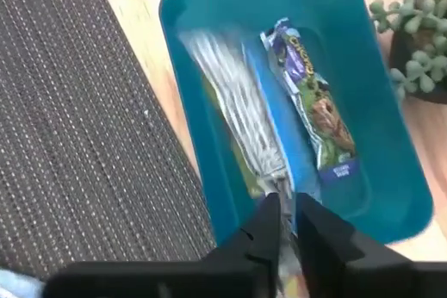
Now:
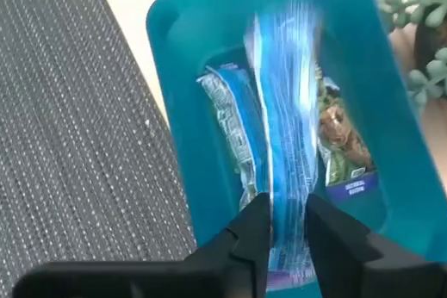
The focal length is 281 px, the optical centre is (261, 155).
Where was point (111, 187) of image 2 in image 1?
[107, 176]
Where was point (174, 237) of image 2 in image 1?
[174, 224]
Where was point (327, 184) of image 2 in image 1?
[319, 167]
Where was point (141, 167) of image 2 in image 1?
[140, 157]
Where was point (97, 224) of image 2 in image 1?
[93, 213]
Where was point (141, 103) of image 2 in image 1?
[140, 94]
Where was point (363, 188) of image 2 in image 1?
[347, 171]
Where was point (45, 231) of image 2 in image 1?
[33, 222]
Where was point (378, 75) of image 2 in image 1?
[365, 72]
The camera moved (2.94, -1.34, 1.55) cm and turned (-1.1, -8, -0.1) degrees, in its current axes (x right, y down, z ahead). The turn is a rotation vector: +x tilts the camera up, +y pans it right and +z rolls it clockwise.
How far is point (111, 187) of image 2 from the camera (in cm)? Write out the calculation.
In image 1: (107, 176)
Lens distortion: small
Corrected for the turn = (107, 176) rotated by (1.1, 8, 0.1) degrees = (155, 169)
Parallax in x = 155 - 111 = 44 px
Pixels from centre = 155 - 261 = -106 px
Depth = (focal length * move right - pixels from centre * move ahead) / parallax = (281 * 2.94 - (-106) * 1.55) / 44 = (826.14 - (-164.3)) / 44 = 990.44 / 44 = 22.5 cm
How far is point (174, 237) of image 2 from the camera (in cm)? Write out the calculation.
In image 1: (174, 224)
Lens distortion: small
Corrected for the turn = (174, 224) rotated by (1.1, 8, 0.1) degrees = (216, 216)
Parallax in x = 216 - 174 = 42 px
Pixels from centre = 216 - 261 = -45 px
Depth = (focal length * move right - pixels from centre * move ahead) / parallax = (281 * 2.94 - (-45) * 1.55) / 42 = (826.14 - (-69.75)) / 42 = 895.89 / 42 = 21.3 cm
